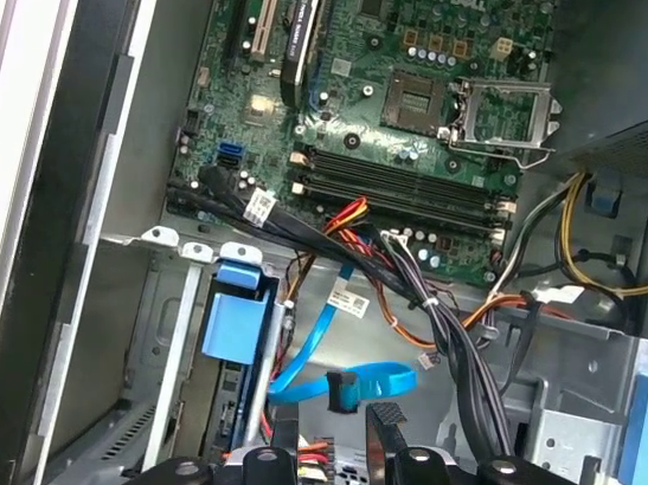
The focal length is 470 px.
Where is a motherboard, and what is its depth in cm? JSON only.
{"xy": [377, 78], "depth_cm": 34.0}
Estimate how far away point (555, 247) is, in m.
0.321
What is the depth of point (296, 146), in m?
0.320
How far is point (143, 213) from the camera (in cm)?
29.2
